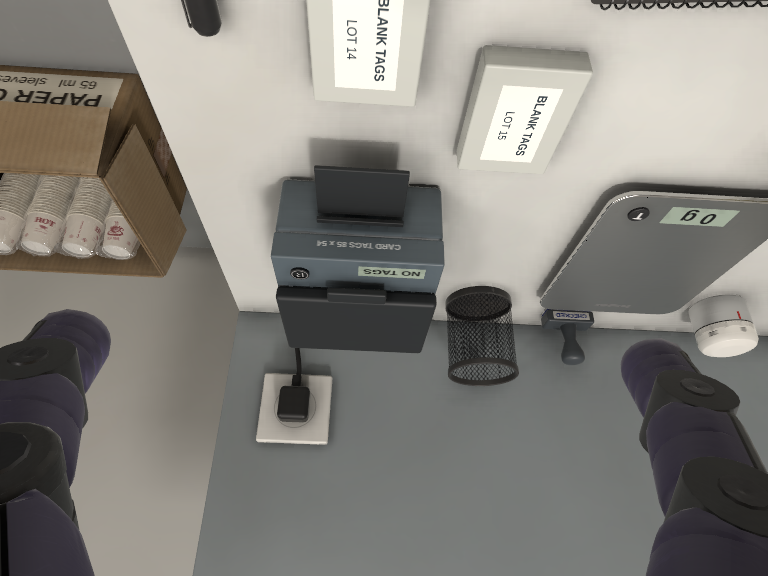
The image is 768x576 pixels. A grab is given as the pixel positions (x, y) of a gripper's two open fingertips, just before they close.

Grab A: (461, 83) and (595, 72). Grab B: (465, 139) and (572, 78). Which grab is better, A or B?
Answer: A

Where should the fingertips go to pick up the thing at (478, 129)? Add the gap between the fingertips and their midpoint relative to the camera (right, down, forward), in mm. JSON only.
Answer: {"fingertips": [[454, 106], [576, 113]], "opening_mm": 90, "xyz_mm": [96, -129, 378]}

